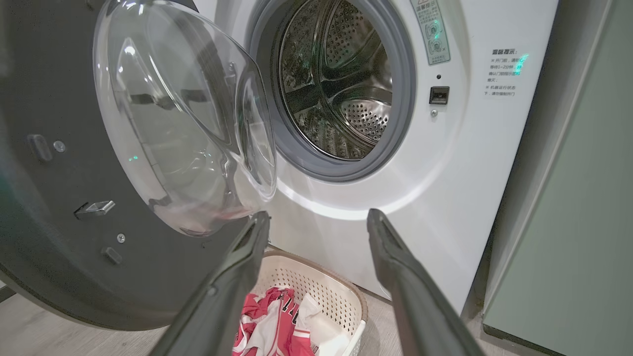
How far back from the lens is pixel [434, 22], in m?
Approximately 0.28 metres.
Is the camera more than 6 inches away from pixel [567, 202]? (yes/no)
Yes.
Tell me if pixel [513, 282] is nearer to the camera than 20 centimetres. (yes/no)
No.
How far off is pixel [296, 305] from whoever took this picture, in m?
0.56 metres.
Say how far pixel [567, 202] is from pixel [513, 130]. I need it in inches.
Estimated: 4 inches.
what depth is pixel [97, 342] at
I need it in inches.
23 inches or so.
